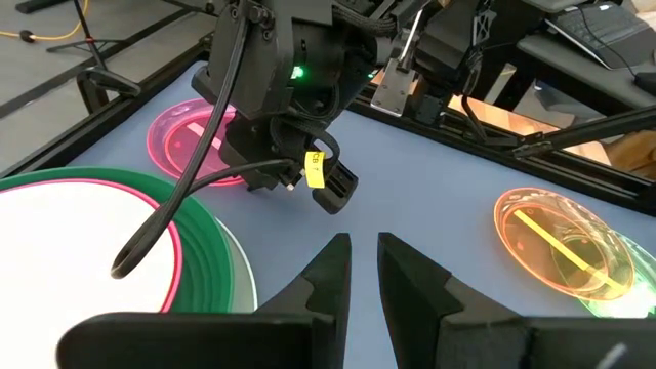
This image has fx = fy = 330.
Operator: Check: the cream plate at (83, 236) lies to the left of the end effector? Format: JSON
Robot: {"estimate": true}
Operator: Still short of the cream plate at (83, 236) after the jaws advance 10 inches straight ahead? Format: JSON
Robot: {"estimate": false}
